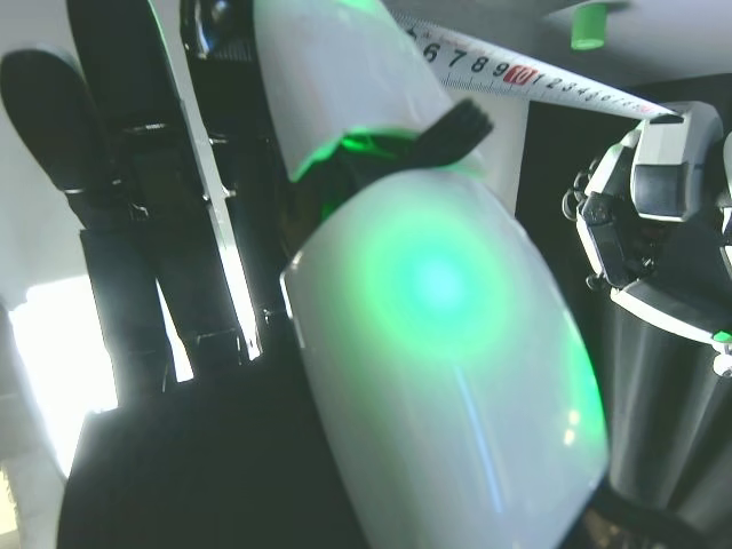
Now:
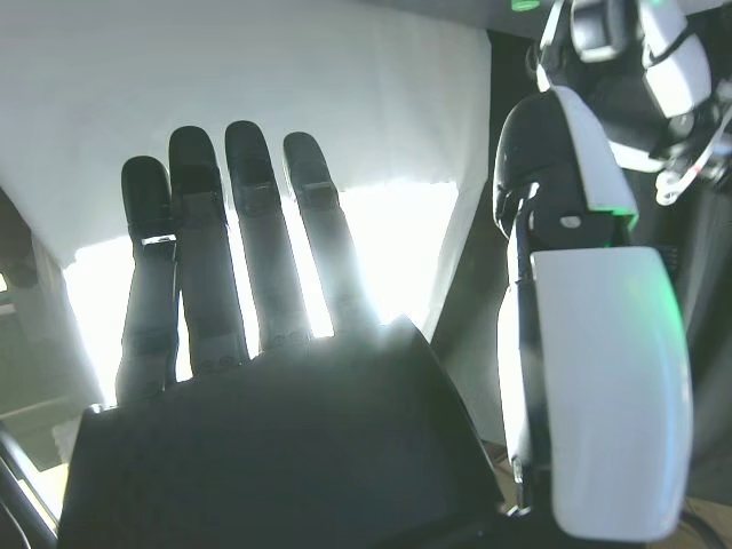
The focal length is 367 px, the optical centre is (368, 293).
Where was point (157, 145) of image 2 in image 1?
hidden
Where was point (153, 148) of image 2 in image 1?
hidden
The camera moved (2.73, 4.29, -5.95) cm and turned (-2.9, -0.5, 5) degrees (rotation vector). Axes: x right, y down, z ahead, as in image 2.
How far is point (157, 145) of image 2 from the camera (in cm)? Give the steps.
In image 1: hidden, so can't triangulate
Depth by eye ~ 34.9 cm
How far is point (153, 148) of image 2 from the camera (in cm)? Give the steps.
In image 1: hidden, so can't triangulate
Depth by eye ~ 34.8 cm
